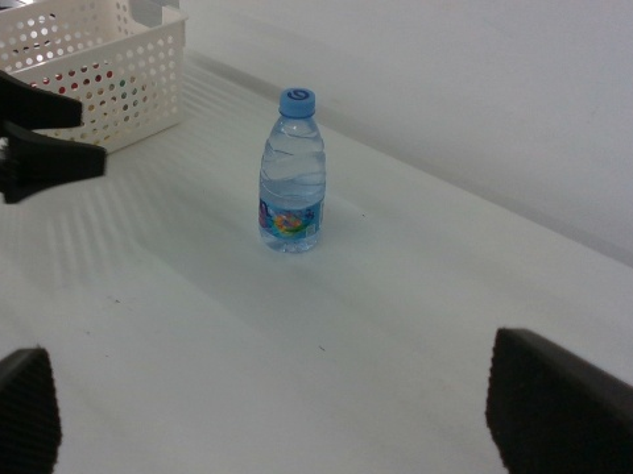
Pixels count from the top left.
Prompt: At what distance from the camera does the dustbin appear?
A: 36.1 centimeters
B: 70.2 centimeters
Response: B

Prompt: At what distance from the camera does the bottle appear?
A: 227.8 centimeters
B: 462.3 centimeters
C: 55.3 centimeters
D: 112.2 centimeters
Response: C

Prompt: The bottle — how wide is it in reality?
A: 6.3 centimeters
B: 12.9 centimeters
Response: A

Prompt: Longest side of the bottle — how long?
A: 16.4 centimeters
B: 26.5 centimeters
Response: A

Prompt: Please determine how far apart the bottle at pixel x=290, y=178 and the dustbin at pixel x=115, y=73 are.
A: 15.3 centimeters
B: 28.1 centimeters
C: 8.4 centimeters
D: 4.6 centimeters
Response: B

